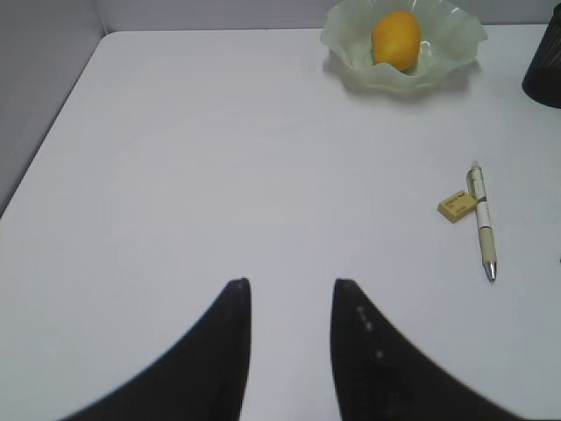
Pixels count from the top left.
State whether the eraser at 460,203 appears left or right of the gripper. right
Along the approach axis, how far is the eraser at 460,203 ahead of the jaws (cm)? Roughly is fine. Digits only. 30
